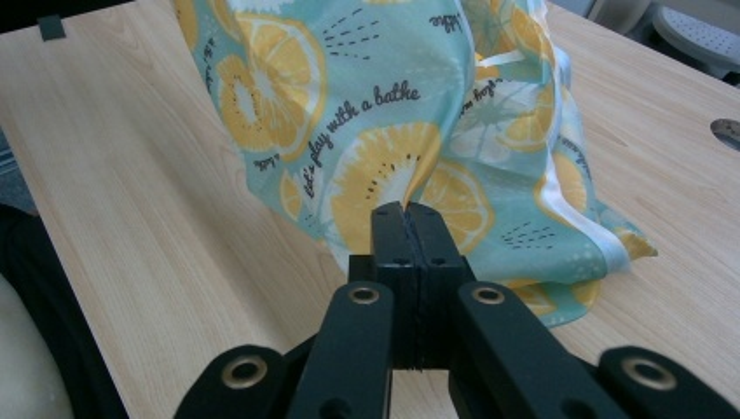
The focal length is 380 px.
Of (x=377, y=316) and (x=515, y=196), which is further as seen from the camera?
(x=515, y=196)

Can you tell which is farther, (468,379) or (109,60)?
(109,60)

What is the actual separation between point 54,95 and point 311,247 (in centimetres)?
28.2

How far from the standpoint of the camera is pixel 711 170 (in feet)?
1.057

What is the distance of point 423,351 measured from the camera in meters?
0.083

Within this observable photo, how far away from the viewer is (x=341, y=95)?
140 mm

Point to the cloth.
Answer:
(367, 112)

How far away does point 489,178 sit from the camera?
0.163 m

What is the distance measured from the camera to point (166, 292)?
0.230m

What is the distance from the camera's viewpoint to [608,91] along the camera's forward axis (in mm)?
385

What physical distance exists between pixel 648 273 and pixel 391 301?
26.7 cm

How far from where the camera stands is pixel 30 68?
1.161 feet

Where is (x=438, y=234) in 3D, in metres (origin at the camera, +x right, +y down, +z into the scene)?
(0.017, 0.006, 0.095)

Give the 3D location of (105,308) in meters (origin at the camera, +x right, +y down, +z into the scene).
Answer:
(-0.155, 0.058, 0.221)

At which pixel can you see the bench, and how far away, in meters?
(131, 175), 0.285 meters

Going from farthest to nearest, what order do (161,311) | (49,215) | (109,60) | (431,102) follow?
(109,60)
(49,215)
(161,311)
(431,102)

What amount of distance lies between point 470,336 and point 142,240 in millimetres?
252

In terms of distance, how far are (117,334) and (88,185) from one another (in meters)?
0.126

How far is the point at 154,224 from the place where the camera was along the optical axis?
260 millimetres
